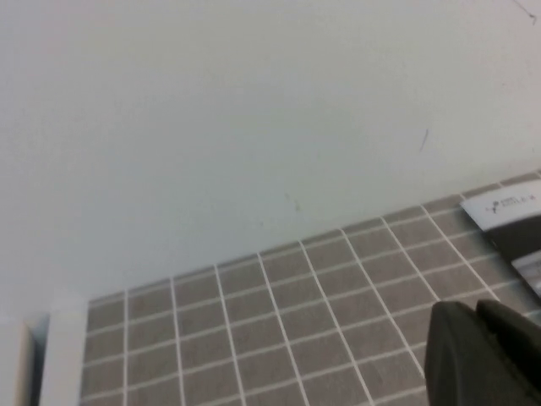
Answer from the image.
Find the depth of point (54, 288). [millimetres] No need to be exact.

~541 mm.

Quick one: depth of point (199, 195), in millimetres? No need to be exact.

~516 mm.

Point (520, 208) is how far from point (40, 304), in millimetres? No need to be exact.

~531 mm.

